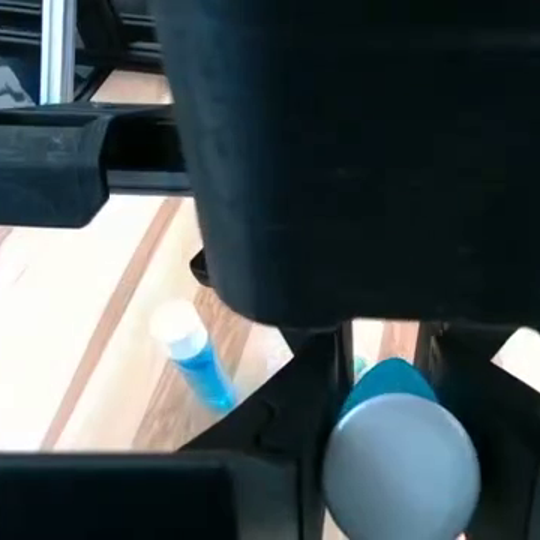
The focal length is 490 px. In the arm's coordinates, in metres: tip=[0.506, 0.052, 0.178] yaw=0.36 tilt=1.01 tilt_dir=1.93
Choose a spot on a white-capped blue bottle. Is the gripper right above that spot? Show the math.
White-capped blue bottle: pixel (179, 330)
Where the gripper would land: (359, 520)
Gap right in the picture ≈ -0.085 m
Gap up in the picture ≈ 0.064 m
Picture right, in the arm's axes = (cos(yaw), sin(yaw)) = (cos(0.36), sin(0.36)) = (0.936, 0.352)
Picture up, in the arm's axes = (-sin(yaw), cos(yaw)) = (-0.352, 0.936)
Move = gap right · picture right + gap up · picture up = -0.085 · (0.936, 0.352) + 0.064 · (-0.352, 0.936) = (-0.102, 0.030) m
Goal = tip + move = (0.506, 0.052) + (-0.102, 0.030) = (0.404, 0.082) m
Length of the move = √((-0.102)² + 0.030²) = 0.106 m
Lined up (within 0.02 m)? 0.106 ≥ 0.02, so no
